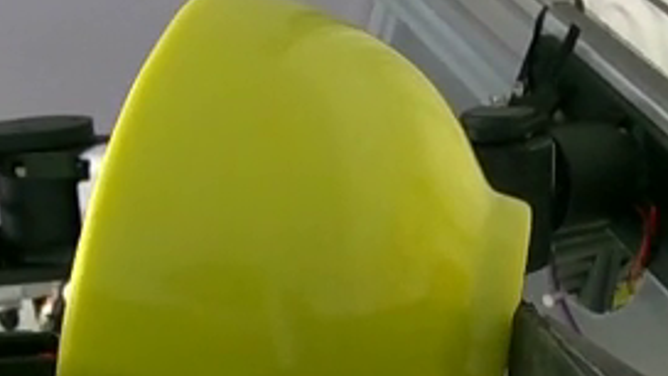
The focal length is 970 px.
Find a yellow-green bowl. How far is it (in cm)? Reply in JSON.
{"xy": [298, 271], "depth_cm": 13.2}
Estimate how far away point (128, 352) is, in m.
0.13
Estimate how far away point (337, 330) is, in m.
0.13
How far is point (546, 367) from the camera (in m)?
0.13
